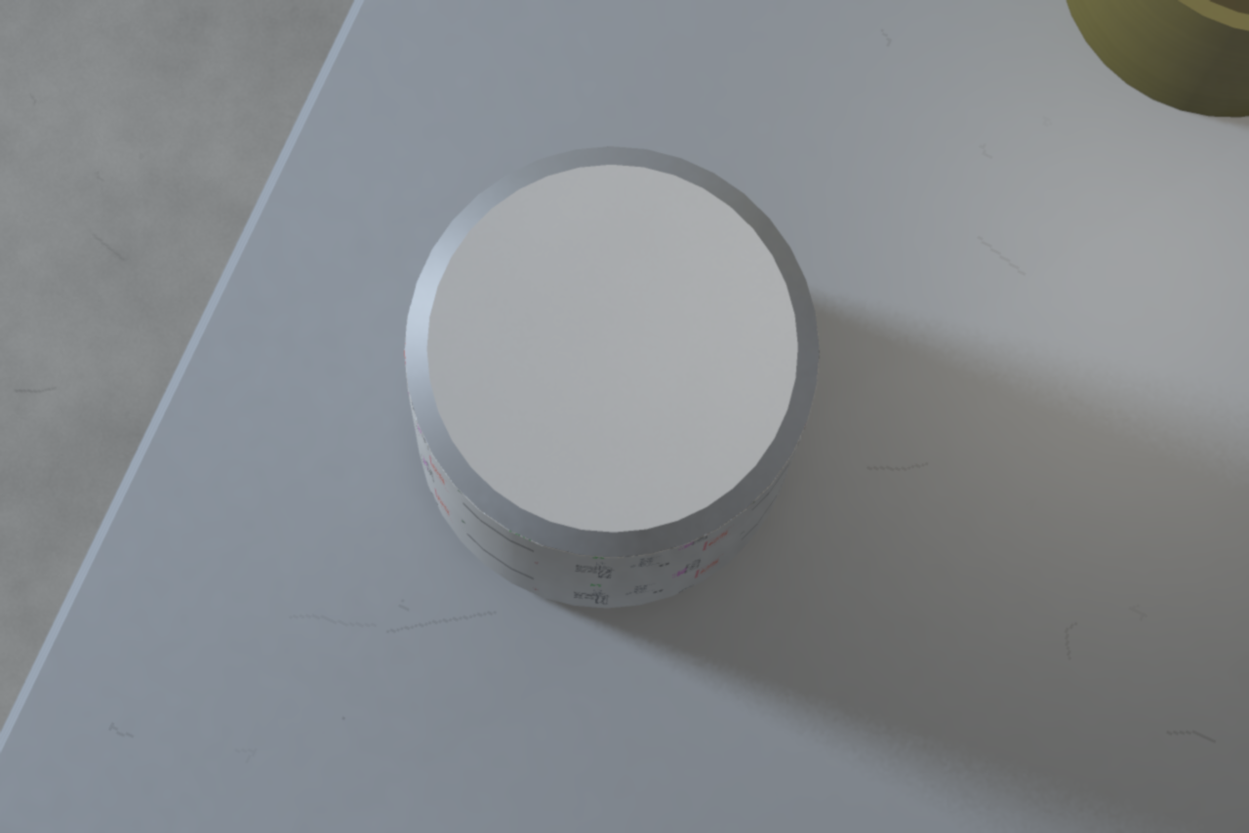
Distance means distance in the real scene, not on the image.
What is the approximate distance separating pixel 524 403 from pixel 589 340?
0.053 ft

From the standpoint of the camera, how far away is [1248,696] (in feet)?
3.599

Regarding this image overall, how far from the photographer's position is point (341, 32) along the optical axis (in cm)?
111.2

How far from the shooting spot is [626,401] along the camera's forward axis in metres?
0.991

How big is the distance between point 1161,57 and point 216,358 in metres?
0.195

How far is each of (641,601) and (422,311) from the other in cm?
11.3

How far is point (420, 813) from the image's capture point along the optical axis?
1.092 m

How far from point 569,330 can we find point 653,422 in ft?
0.073

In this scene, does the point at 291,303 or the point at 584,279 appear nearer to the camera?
the point at 584,279

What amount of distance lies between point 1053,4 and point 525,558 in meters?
0.172

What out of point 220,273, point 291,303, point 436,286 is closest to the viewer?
point 436,286

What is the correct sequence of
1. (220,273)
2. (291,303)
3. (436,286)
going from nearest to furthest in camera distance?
(436,286), (291,303), (220,273)

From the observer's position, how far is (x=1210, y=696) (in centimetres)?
109.7

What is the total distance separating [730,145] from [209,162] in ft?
2.966

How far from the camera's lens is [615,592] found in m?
1.060

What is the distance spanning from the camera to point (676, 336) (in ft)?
3.258

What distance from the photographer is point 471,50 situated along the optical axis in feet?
3.643

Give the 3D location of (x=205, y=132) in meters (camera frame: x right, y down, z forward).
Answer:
(-0.150, -0.102, 1.998)

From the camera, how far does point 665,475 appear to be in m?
0.990

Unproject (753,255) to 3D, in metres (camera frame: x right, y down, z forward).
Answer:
(0.023, -0.029, 0.995)

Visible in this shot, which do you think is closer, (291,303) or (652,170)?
(652,170)

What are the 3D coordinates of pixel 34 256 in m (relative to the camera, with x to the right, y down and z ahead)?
(-0.210, -0.057, 1.991)

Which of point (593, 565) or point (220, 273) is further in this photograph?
point (220, 273)
